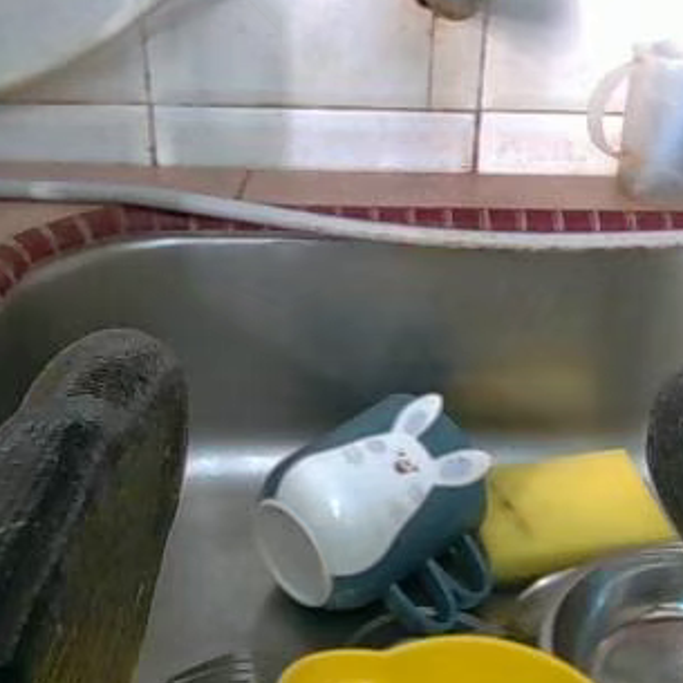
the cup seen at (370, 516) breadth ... 110 millimeters
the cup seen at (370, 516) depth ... 404 millimeters
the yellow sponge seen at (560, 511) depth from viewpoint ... 460 millimeters
